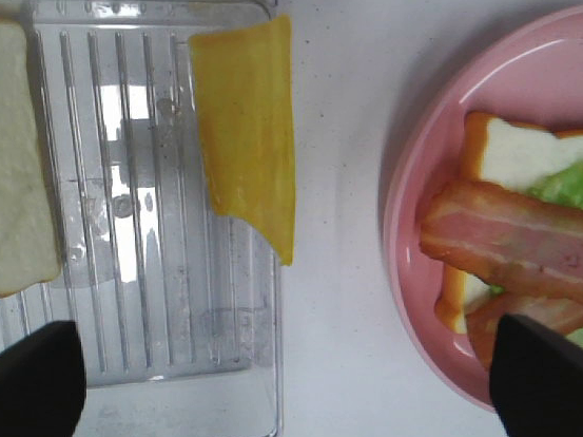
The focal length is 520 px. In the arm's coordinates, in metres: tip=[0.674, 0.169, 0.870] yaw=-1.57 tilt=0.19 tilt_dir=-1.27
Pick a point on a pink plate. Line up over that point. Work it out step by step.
Pink plate: at (556, 74)
Going straight down, the gripper lands at: (234, 208)
Offset right in the image ≈ 0.159 m
Offset up in the image ≈ 0.059 m
Image right, in the arm's axes = (cos(yaw), sin(yaw)) = (cos(-1.57), sin(-1.57)) = (0.001, -1.000)
Image up, in the arm's axes = (-sin(yaw), cos(yaw)) = (1.000, 0.001)
Move = offset right * image right + offset up * image up = 0.159 * (0.001, -1.000) + 0.059 * (1.000, 0.001) = (0.059, -0.159) m
Target = tip + move = (0.674, 0.169) + (0.059, -0.159) = (0.733, 0.010) m
Length of the move = sqrt(0.059^2 + (-0.159)^2) = 0.170 m
Lined up already (within 0.02 m)? 0.170 >= 0.02, so no
